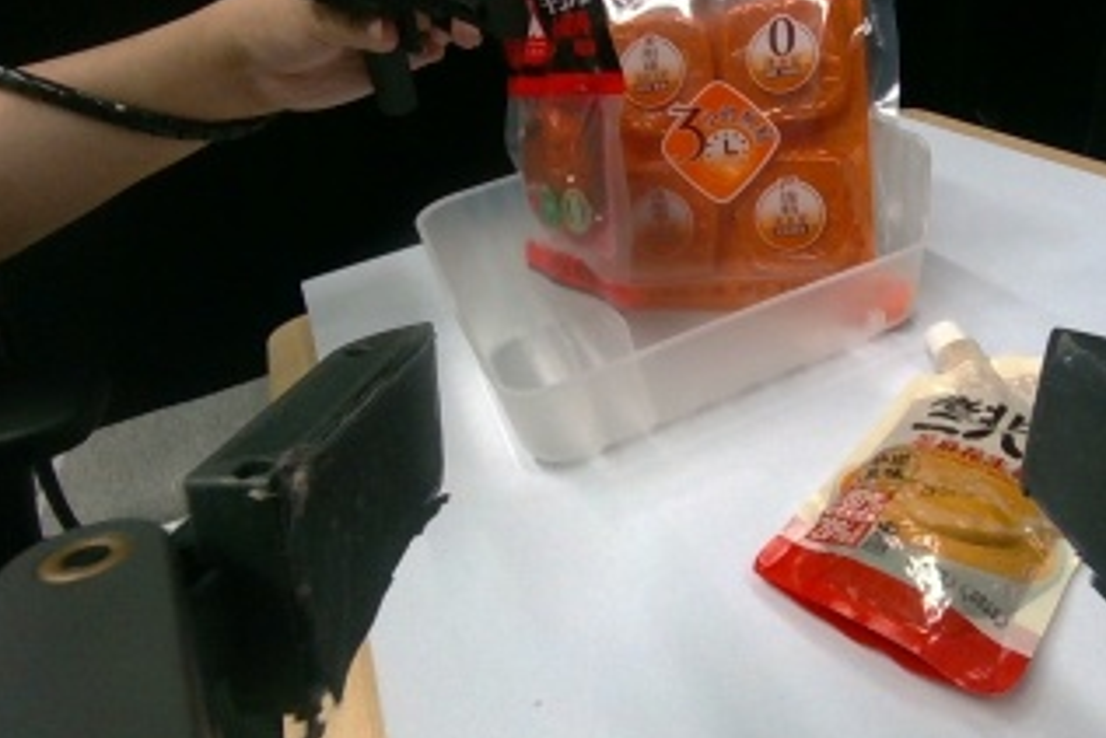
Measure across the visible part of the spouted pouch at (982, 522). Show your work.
Real size ≈ 8.6 cm
Edge pixels: (863, 447), (1070, 578)
Size in pixels = √((1070 - 863)² + (578 - 447)²) = 245 px
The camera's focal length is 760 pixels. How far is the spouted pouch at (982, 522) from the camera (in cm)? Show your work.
Depth = focal length · real size / size in pixels = 760 · 8.6 / 245 = 26.7 cm
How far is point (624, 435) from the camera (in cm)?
35.0
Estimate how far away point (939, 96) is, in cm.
154.8
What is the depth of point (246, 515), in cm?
6.3
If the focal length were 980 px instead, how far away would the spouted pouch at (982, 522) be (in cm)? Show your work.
Depth = focal length · real size / size in pixels = 980 · 8.6 / 245 = 34.4 cm
